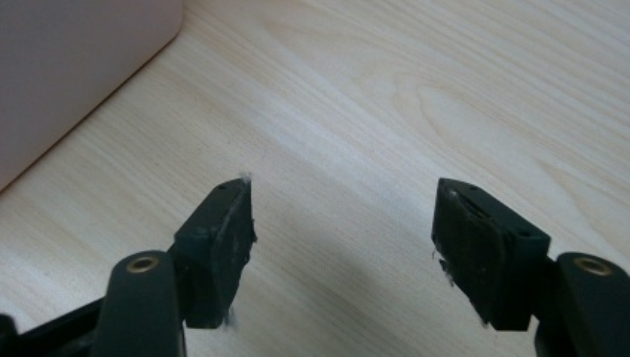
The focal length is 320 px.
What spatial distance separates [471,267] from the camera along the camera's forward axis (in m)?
0.079

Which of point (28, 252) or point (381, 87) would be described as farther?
point (381, 87)

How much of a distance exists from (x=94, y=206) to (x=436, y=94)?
16.7 centimetres

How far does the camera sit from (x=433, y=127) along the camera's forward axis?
160mm

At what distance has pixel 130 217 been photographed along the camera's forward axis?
0.431ft

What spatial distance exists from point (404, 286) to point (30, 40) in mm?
161

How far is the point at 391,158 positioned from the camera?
0.498 ft

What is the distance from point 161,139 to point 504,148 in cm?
16.4

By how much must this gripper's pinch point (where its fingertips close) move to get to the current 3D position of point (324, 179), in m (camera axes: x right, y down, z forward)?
(-0.004, -0.006, 0.033)

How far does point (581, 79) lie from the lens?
18.0 centimetres

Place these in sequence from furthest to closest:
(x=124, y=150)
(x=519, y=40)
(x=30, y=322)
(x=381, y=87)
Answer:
(x=519, y=40) > (x=381, y=87) > (x=124, y=150) > (x=30, y=322)

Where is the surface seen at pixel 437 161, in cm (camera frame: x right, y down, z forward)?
(5.9, -0.8, 15.3)

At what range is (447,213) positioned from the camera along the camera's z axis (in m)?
0.090

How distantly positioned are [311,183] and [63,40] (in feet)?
0.351

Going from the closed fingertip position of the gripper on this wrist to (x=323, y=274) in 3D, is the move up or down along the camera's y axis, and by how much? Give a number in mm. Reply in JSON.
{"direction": "down", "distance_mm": 32}

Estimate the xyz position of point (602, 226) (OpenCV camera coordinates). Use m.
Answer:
(0.134, 0.023, 0.150)

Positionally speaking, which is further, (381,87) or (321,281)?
(381,87)

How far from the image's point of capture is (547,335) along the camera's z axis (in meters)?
0.063

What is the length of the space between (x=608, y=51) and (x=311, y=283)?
0.717ft

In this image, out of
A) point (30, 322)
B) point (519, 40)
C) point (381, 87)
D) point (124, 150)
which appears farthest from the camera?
point (519, 40)

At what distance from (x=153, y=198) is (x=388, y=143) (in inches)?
4.23

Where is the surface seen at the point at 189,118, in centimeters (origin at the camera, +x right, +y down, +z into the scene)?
(-5.8, -2.8, 14.9)

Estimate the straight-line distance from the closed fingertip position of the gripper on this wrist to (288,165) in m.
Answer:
0.041

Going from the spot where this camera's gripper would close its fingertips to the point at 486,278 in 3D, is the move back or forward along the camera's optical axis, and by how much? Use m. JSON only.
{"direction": "back", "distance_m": 0.039}

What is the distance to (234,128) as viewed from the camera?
0.150 metres

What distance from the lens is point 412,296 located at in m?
0.131
